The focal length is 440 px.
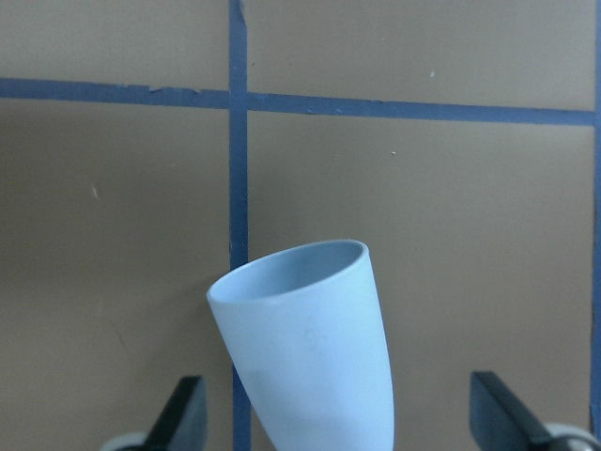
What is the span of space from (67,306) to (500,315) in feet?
0.825

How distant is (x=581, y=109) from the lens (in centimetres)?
28.4

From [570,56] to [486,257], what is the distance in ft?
0.467

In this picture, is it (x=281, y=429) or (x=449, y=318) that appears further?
(x=449, y=318)

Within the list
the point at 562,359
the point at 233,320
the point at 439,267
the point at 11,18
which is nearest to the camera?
the point at 233,320

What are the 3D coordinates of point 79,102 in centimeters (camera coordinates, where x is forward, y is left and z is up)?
(22.0, 11.3, 6.3)

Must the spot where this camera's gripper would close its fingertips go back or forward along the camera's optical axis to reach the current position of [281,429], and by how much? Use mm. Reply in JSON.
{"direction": "forward", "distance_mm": 27}

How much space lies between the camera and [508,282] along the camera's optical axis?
276mm

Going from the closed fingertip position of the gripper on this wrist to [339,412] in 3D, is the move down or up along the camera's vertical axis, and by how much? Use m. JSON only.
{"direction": "down", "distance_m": 0.020}

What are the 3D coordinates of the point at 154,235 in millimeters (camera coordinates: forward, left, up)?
(230, 78, -4)

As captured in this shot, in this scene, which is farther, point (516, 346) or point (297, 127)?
point (516, 346)

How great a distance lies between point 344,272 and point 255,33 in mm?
144

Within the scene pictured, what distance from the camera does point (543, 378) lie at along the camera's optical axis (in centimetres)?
28.4

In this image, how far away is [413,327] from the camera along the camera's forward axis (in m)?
0.264

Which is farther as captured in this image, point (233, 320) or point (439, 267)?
point (439, 267)

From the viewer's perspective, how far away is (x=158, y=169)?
230mm

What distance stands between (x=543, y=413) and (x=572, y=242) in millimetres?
114

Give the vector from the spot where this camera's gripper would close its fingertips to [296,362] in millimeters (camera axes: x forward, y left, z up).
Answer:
(13, 14, 4)

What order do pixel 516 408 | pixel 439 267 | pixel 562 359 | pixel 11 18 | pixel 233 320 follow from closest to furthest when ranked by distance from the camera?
pixel 516 408, pixel 233 320, pixel 11 18, pixel 439 267, pixel 562 359

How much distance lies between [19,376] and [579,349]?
0.335 m

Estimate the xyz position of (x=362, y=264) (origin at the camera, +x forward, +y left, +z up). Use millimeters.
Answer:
(189, -27, -16)

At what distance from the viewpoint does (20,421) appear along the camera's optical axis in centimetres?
21.9

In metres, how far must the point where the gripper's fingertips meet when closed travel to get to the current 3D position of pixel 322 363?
0.015

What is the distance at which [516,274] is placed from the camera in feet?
0.910

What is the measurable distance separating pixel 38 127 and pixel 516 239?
280 millimetres

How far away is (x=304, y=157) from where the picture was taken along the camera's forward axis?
246 millimetres

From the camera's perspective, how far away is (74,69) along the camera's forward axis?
22.0 centimetres
